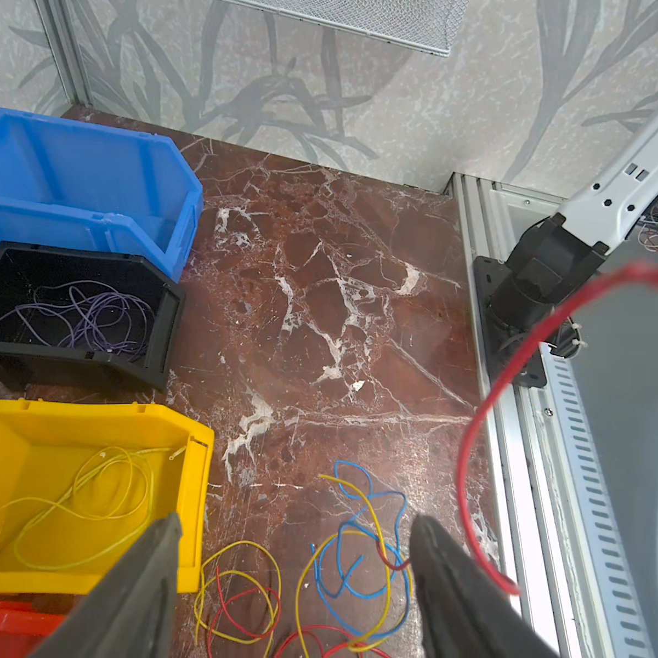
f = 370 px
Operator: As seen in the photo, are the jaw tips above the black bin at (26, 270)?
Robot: no
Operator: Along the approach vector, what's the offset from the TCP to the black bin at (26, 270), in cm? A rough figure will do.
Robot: 31
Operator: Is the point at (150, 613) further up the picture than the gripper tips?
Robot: no
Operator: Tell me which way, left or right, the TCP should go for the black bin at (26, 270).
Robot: left
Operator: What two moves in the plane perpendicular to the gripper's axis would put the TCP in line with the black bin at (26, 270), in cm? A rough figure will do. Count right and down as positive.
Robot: -29, 4
